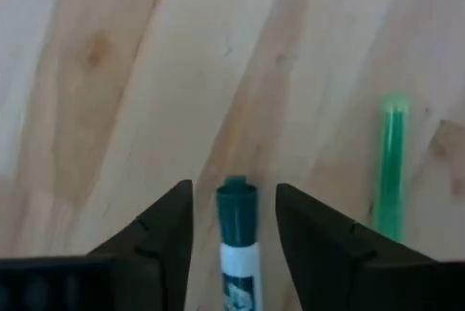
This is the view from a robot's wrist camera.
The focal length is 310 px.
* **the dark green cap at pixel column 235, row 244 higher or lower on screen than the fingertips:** Lower.
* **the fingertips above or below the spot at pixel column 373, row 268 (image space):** Above.
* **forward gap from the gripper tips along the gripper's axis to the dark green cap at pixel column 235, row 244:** 0.5 centimeters.
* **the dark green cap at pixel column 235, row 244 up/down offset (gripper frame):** Down: 2.5 centimeters.
